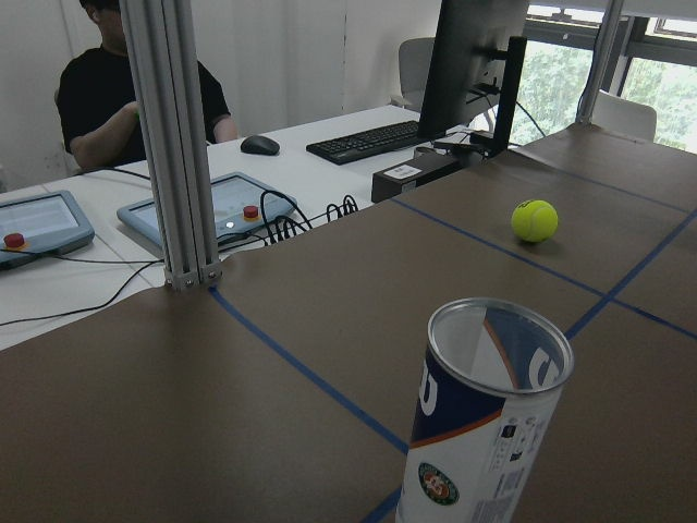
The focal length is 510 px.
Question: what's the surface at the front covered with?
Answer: it's covered in a plain brown sheet with lines of blue tape on it.

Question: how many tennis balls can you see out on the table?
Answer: there's one tennis ball on the table.

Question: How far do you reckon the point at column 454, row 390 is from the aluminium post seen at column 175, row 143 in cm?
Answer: 43 cm

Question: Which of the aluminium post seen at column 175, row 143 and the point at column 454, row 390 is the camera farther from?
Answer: the aluminium post seen at column 175, row 143

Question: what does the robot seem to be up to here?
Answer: it looks like it may be about to put the tennis ball in the can, though the photo alone doesn't make that certain.

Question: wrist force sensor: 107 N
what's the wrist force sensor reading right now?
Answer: 107 N

